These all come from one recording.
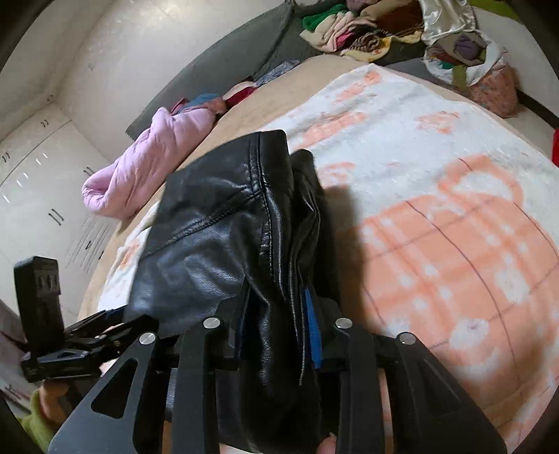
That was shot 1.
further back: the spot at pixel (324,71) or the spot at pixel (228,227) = the spot at pixel (324,71)
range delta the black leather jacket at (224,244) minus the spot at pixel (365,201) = -4.3 centimeters
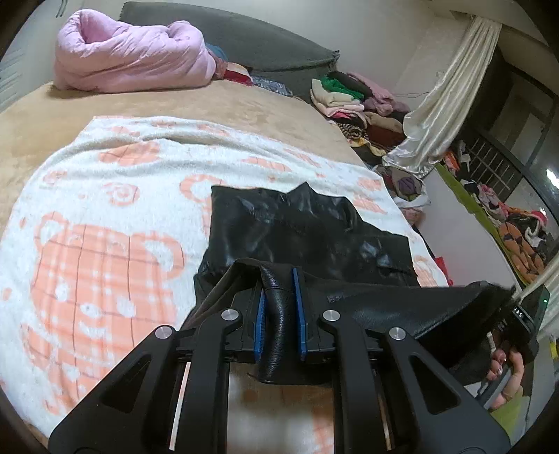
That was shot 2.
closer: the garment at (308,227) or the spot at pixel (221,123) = the garment at (308,227)
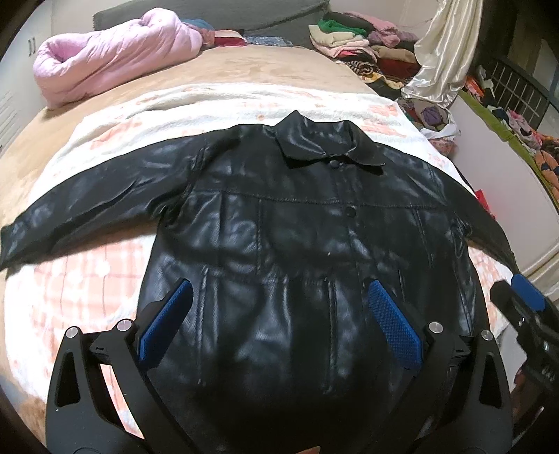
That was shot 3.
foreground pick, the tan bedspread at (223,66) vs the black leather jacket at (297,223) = the black leather jacket
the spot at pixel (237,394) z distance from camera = 13.9 centimeters
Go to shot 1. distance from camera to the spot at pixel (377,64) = 88.4 centimeters
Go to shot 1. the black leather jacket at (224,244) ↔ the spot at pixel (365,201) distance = 13.3 centimeters
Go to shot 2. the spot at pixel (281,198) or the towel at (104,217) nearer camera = the towel at (104,217)
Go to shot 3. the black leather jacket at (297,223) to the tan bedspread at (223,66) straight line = 85.2 centimeters
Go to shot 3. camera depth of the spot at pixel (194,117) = 38.7 centimeters
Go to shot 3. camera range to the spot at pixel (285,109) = 45.4 centimeters
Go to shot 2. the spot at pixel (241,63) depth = 143.0 centimeters
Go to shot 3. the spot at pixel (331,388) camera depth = 15.5 centimeters
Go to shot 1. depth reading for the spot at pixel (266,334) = 9.0 centimeters
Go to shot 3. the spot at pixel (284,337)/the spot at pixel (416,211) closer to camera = the spot at pixel (284,337)
